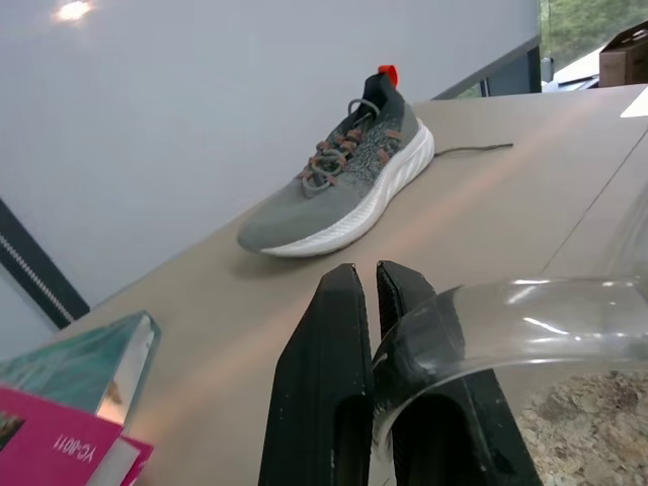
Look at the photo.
Query: How far is the spot at pixel (402,114) from me, looking through this camera?
Result: 43.0 cm
Query: How far is the oatmeal at pixel (582,424) from me, looking through this camera?
Result: 16.2 cm
Query: How far is the grey shoe at pixel (343,181) from me, looking through this camera?
Result: 38.5 cm
Query: How far is the spot at pixel (417,281) from me, looking through this camera?
Result: 8.7 cm
Query: How far is the spot at pixel (105,454) from me, looking through this camera?
Result: 18.4 cm
Query: How far is the spot at pixel (571,270) from me, looking through this camera?
Result: 26.2 cm
Query: Depth comparison between the spot at pixel (263,260) and the spot at pixel (147,388): which is farther?
Result: the spot at pixel (263,260)
Query: What's the distance from my viewpoint to the spot at pixel (575,411)?
Result: 15.2 cm
